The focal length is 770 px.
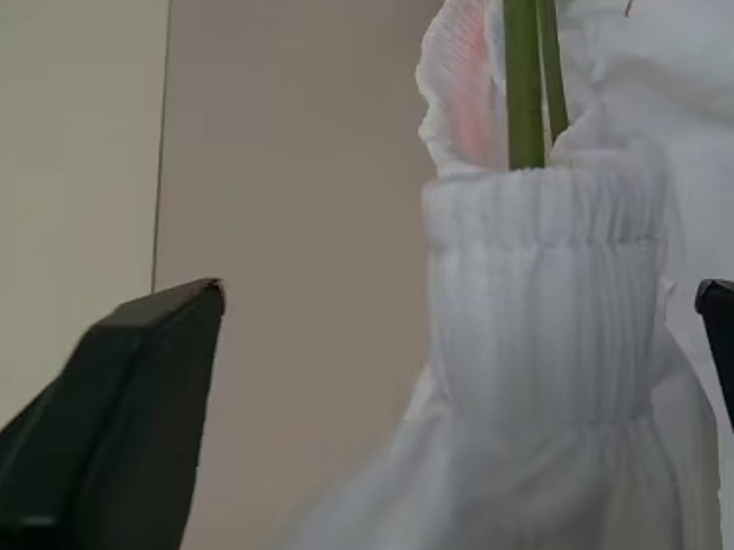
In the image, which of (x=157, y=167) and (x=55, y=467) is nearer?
(x=55, y=467)

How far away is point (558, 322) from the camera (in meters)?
0.09

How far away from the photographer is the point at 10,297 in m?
0.39

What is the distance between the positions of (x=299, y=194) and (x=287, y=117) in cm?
4.8

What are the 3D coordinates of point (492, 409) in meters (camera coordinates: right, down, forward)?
(0.015, 0.016, 0.089)

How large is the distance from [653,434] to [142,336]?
62 millimetres

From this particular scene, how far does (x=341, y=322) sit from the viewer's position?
289 mm

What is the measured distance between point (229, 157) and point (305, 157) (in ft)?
0.14

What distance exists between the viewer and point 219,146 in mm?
371

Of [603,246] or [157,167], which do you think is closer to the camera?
[603,246]

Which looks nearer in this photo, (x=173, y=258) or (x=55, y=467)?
(x=55, y=467)

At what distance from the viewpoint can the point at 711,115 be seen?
0.850ft

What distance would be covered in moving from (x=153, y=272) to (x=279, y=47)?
0.13 m

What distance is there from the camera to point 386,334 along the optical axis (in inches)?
11.00

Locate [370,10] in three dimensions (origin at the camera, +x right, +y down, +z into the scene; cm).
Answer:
(0.2, -12.7, 36.5)

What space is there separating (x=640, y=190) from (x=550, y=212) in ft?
0.04

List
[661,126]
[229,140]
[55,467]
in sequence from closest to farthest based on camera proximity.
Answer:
[55,467]
[661,126]
[229,140]

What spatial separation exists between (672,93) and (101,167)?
283 mm

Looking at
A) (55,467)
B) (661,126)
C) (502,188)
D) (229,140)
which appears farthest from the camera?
(229,140)

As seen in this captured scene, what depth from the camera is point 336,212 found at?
31.6 centimetres

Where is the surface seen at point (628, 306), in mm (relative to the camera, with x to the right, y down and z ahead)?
(32, 4, 94)

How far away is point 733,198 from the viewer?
24.5 centimetres

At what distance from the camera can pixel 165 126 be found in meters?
0.40
